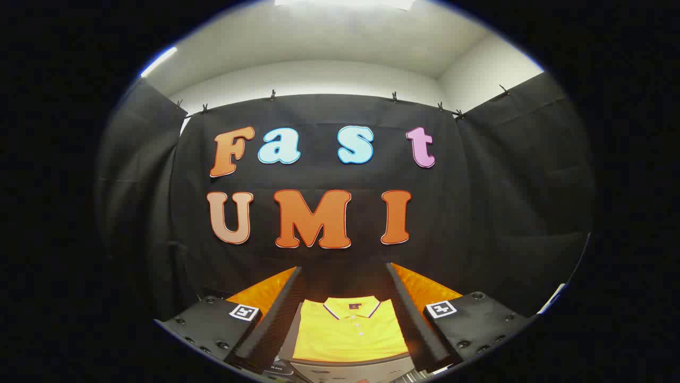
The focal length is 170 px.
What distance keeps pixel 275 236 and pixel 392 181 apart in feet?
2.305

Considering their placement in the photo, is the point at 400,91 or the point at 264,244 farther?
the point at 400,91

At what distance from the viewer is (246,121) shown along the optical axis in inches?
34.25

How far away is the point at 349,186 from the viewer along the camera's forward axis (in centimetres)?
86.8

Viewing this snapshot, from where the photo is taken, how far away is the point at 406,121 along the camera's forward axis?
95.8cm

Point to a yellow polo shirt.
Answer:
[350, 332]

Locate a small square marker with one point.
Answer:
[244, 312]

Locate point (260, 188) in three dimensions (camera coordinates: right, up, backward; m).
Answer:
(-0.447, 0.033, -0.831)

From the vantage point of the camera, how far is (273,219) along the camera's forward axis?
81.9 cm

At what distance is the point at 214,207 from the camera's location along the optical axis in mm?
793

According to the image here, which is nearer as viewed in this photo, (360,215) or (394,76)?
(360,215)

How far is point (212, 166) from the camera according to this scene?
816 millimetres

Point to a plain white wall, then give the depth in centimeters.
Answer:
(319, 77), 109.1 centimeters

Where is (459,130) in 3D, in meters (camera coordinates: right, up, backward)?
(0.877, 0.559, -0.995)

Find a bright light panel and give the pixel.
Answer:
(349, 0)

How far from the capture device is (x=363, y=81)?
112.4 cm

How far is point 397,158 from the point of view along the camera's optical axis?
909 mm

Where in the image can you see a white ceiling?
(346,36)

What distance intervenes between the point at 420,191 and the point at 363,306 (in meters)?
0.731

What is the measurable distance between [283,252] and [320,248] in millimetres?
196

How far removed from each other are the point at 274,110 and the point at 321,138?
40.8 centimetres

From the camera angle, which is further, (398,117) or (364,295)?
(398,117)
